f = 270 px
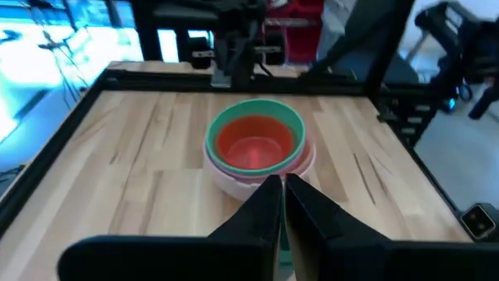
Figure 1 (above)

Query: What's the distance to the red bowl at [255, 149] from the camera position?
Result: 463 mm
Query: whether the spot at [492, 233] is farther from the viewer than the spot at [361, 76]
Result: no
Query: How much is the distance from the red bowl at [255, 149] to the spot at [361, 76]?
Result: 539 mm
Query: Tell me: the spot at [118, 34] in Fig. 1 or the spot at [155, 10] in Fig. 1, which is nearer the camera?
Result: the spot at [155, 10] in Fig. 1
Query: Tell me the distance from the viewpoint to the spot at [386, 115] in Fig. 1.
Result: 679 mm
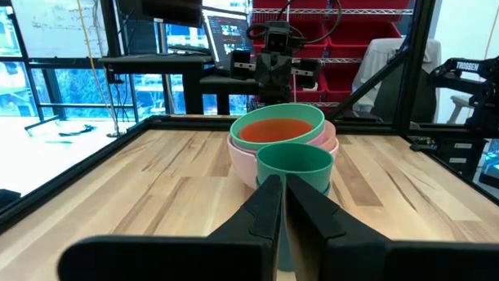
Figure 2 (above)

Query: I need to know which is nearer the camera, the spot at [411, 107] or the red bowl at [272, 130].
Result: the red bowl at [272, 130]
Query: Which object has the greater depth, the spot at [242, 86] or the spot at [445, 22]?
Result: the spot at [445, 22]
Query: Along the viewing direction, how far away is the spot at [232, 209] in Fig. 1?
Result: 439 mm
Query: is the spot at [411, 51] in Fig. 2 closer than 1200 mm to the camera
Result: yes
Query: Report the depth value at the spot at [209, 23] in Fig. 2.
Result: 1135 mm
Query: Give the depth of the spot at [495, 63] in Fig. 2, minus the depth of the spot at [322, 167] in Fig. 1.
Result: 150 mm
